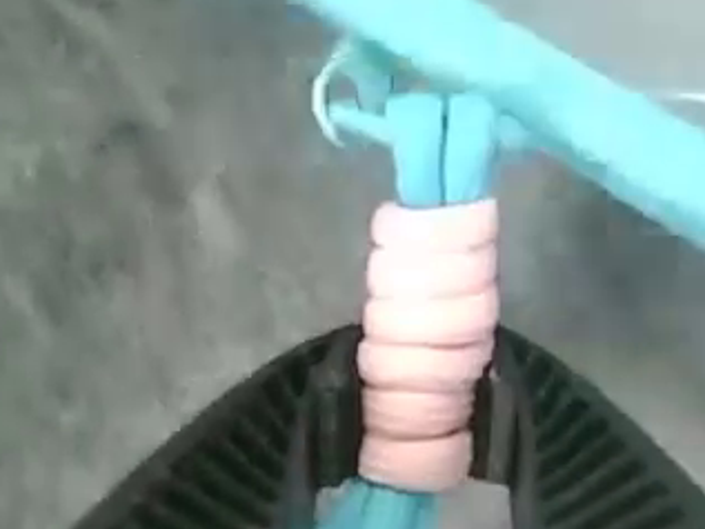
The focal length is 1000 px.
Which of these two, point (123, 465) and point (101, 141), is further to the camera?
point (123, 465)

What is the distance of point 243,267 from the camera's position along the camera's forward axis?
0.171 metres

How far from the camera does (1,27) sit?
0.161m

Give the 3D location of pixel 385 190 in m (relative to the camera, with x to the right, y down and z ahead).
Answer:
(0.005, -0.012, 0.164)

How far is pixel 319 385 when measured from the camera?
0.119 meters

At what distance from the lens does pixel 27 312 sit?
178 millimetres

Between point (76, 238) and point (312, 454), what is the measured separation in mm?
76

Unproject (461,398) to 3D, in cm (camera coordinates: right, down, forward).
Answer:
(1.4, 1.7, 12.6)

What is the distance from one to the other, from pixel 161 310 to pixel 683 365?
0.090 m

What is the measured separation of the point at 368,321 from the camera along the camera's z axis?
0.127 m

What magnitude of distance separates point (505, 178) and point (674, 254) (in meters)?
0.032

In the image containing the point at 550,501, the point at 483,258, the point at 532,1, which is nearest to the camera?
the point at 550,501

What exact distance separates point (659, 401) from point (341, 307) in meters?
0.058

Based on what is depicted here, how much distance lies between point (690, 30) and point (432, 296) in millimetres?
65

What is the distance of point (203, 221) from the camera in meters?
0.169

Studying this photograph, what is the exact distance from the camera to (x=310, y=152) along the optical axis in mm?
163

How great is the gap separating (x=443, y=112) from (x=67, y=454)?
102 mm

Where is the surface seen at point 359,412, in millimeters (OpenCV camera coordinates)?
(1, 18, 125)

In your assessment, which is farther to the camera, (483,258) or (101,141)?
(101,141)

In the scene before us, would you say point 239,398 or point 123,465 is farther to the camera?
point 123,465

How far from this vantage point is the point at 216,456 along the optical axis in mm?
107

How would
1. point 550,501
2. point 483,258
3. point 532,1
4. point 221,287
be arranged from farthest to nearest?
point 221,287, point 532,1, point 483,258, point 550,501

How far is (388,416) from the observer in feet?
0.409
